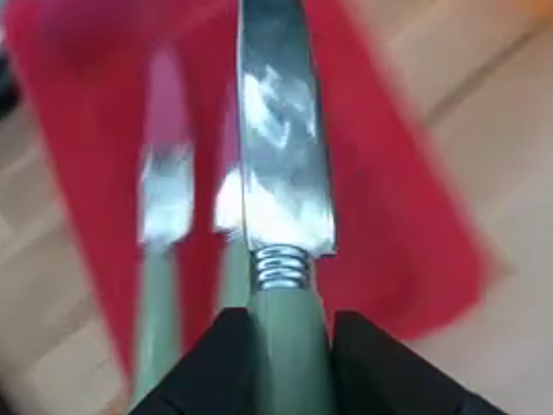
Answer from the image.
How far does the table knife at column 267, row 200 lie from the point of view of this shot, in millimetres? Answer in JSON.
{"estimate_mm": 116}
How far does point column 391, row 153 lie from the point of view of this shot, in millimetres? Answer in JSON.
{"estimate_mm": 246}
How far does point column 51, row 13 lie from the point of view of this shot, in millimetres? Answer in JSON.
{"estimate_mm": 258}
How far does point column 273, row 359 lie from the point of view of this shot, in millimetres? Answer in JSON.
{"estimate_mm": 97}
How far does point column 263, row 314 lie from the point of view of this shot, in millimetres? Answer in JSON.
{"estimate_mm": 102}
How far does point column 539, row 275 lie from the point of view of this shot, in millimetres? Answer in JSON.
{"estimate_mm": 277}
